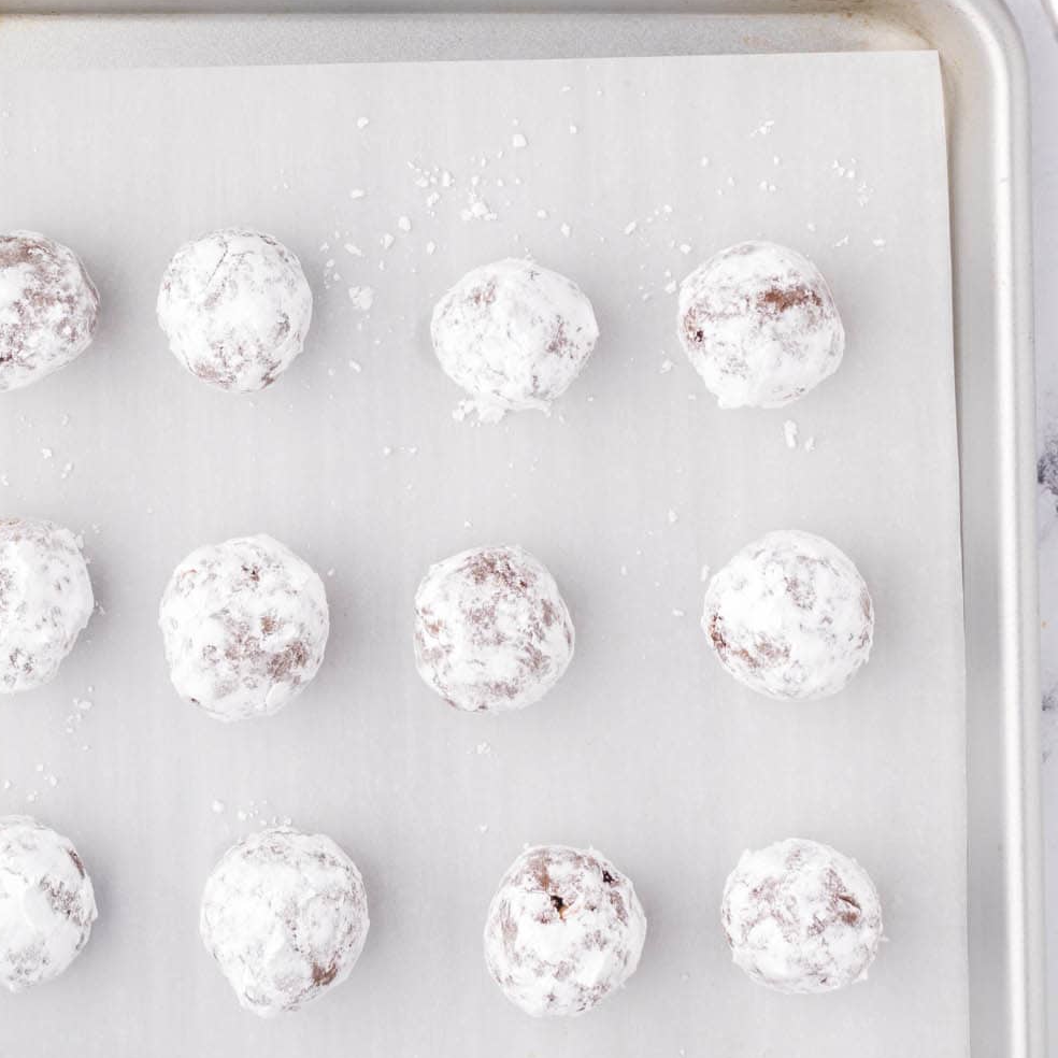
the chocolate bourbon ball at column 285, row 917, width
(A) 5.7 cm
(B) 10.1 cm
(C) 3.2 cm
(C) 3.2 cm
